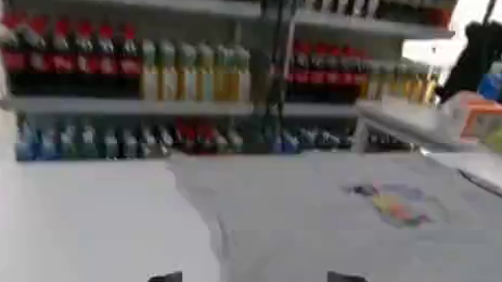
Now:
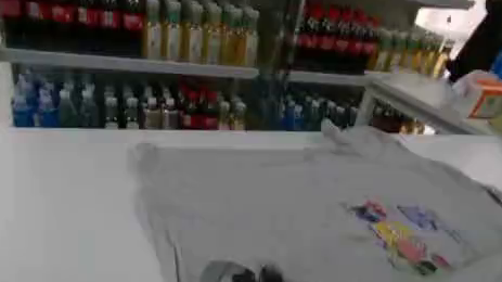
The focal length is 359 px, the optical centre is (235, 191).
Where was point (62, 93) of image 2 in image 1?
[63, 138]
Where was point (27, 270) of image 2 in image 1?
out of view
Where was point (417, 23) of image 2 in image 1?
[404, 54]
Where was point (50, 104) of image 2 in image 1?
[52, 148]
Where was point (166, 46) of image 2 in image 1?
[163, 88]
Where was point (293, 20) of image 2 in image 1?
[282, 58]
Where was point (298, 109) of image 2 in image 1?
[294, 140]
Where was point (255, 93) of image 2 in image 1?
[251, 129]
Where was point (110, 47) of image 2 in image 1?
[109, 92]
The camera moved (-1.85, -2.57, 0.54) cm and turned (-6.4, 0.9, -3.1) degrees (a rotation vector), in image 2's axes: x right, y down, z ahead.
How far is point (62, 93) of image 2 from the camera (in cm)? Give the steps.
Same point in image 1: (63, 138)
Lens distortion: small
Corrected for the turn = (63, 138) rotated by (6.4, -0.9, 3.1) degrees = (56, 86)
Shift in y = 86 - 93 = -7 px, too small to triangulate
Estimated depth: about 121.1 cm
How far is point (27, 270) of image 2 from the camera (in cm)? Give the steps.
Same point in image 1: out of view, so can't triangulate
Estimated depth: about 32.1 cm
